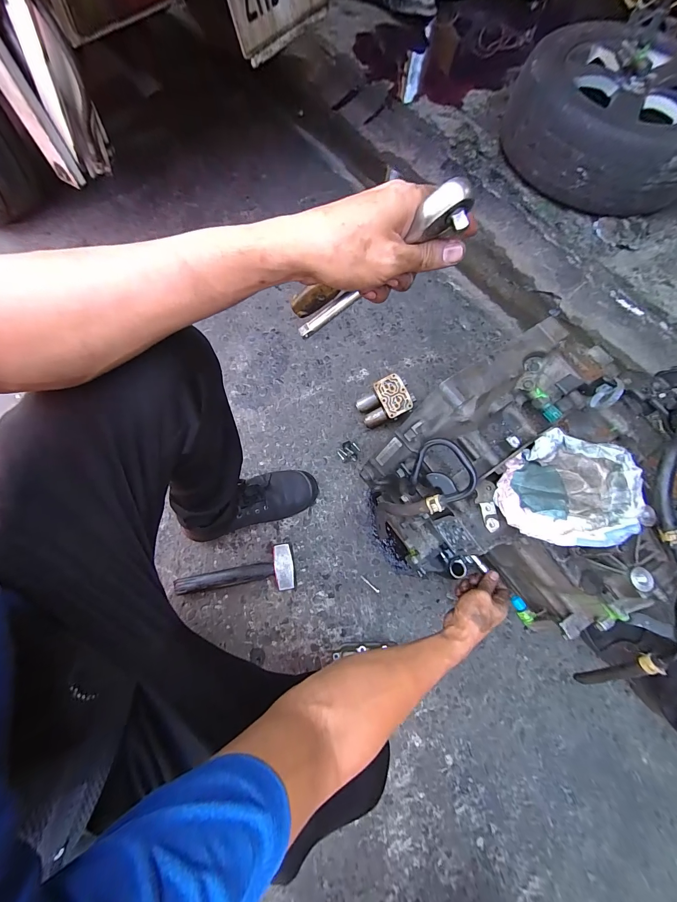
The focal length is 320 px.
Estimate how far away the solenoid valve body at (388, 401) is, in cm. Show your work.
Opposite edges: (364, 424), (414, 396)
Actual size parallel to the image plane ≈ 14.4 cm
Size in pixels = √((414 - 364)² + (424 - 396)²) = 57 px
Depth = focal length × actual size / size in pixels = 320 × 14.4 / 57 = 80.8 cm
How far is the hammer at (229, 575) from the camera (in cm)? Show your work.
Opposite edges: (173, 583), (295, 578)
Actual size parallel to the image plane ≈ 25.8 cm
Size in pixels = √((295 - 173)² + (583 - 578)²) = 122 px
Depth = focal length × actual size / size in pixels = 320 × 25.8 / 122 = 67.7 cm
